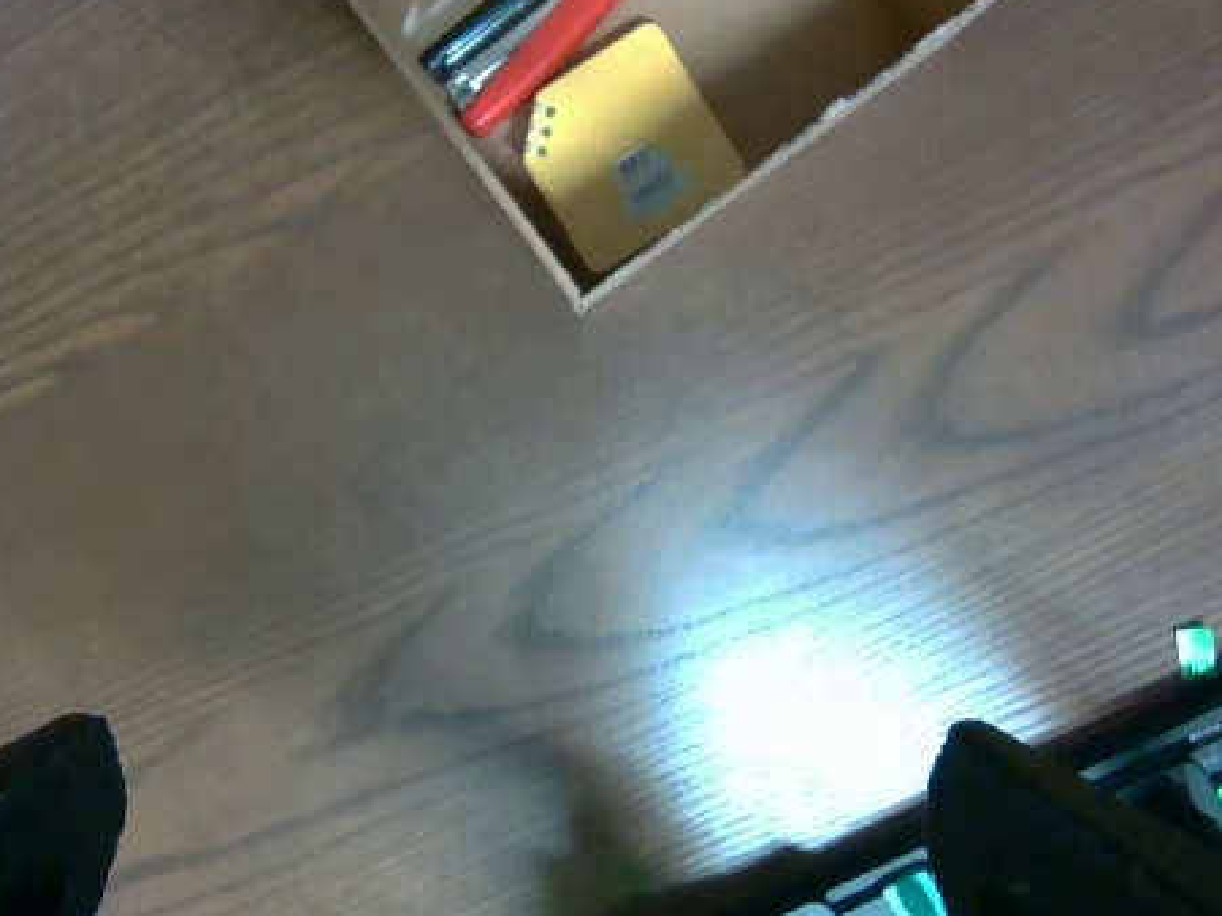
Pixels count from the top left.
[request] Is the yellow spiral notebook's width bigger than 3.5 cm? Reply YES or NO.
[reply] YES
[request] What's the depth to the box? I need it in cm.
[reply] 38.0
